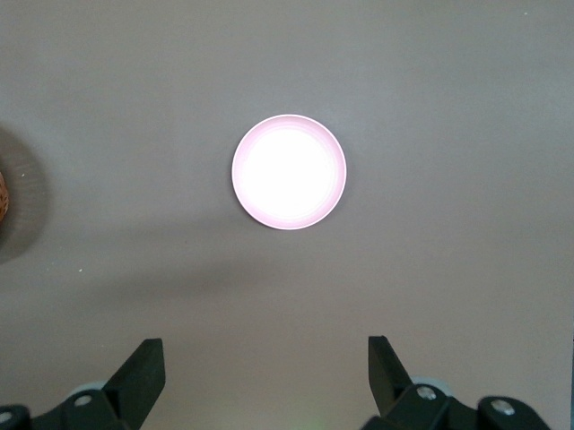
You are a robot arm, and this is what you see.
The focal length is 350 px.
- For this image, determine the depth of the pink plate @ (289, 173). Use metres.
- About 0.606 metres.
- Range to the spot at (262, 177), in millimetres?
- Looks like 602 millimetres.
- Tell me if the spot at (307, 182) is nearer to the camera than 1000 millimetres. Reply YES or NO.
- YES
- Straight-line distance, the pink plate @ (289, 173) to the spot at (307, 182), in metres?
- Roughly 0.035 metres in a straight line.
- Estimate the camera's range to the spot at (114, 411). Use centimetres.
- It's 10.8 centimetres away.
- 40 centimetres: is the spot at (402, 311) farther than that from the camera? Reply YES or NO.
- YES
